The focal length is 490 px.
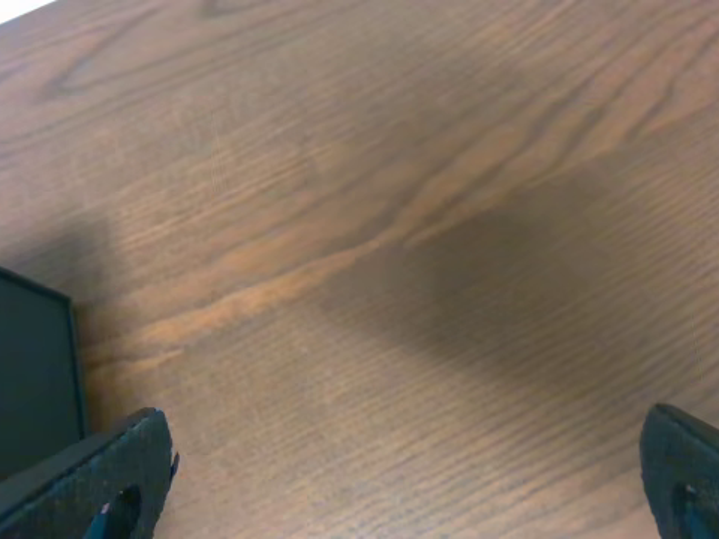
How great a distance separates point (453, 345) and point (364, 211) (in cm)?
9.5

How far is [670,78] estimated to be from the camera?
28.0cm

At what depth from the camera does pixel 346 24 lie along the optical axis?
0.35 metres

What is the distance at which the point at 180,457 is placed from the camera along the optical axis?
257 millimetres

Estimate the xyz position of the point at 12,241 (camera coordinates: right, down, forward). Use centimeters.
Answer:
(-22.7, -1.8, 33.6)

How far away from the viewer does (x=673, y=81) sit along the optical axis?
0.28 m

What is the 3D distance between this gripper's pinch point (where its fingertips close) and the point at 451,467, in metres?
0.15

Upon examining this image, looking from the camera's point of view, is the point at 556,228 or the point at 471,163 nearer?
the point at 556,228

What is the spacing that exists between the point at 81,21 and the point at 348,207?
0.30 meters

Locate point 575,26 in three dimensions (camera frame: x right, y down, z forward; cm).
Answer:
(14.4, -16.2, 30.9)

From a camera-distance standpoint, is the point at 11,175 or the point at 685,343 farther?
the point at 11,175

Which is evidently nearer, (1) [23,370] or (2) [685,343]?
(2) [685,343]

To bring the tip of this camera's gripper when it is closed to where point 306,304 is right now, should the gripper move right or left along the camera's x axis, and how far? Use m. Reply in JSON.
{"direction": "left", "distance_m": 0.036}

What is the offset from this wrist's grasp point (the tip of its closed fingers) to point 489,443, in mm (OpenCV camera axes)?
(54, 49, 132)

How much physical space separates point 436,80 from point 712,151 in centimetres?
16.9

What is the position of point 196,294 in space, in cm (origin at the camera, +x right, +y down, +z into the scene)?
(-9.4, 1.4, 29.2)

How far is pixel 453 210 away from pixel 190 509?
0.681 ft

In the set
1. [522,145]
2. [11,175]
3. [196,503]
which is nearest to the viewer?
[196,503]

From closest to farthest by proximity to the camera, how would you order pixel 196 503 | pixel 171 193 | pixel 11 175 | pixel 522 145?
pixel 196 503, pixel 522 145, pixel 171 193, pixel 11 175

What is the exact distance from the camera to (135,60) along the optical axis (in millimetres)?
381

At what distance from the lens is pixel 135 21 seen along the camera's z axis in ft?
1.31

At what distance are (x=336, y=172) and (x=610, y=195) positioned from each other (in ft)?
0.53

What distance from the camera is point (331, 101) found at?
326 mm

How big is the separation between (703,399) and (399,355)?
146 millimetres

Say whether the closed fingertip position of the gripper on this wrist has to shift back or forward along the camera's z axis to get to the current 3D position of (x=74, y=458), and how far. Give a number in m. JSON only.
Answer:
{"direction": "back", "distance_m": 0.017}

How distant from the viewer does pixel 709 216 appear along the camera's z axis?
24.4 centimetres

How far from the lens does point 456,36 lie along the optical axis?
0.33 m
